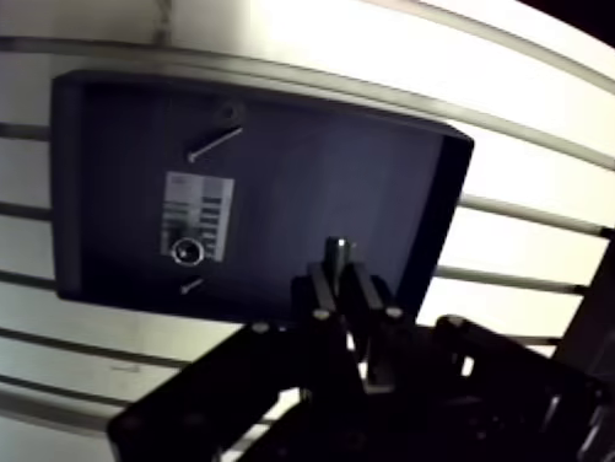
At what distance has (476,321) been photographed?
0.32 metres

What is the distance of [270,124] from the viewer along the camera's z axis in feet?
0.78

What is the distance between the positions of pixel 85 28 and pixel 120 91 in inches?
1.55

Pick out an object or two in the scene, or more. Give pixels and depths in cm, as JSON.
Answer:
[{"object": "bolt", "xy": [339, 248], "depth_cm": 18.1}]

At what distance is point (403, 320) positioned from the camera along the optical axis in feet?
0.46

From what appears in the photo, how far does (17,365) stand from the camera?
11.50 inches

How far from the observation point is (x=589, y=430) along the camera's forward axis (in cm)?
9.8

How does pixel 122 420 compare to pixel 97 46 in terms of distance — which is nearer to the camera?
pixel 122 420

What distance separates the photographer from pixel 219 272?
269 millimetres

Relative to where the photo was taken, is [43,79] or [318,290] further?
[43,79]

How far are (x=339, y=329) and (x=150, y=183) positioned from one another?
15.3 cm

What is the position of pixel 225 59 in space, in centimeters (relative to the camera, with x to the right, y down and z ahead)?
(-4.0, -8.7, 22.6)

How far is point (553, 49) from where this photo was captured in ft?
0.79

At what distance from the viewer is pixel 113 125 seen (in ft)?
0.74

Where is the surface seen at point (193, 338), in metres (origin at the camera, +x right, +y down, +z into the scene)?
(-0.074, 0.071, 0.297)

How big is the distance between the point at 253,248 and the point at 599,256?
0.862 ft

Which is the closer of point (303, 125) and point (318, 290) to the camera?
point (318, 290)

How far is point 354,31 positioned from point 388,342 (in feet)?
0.54
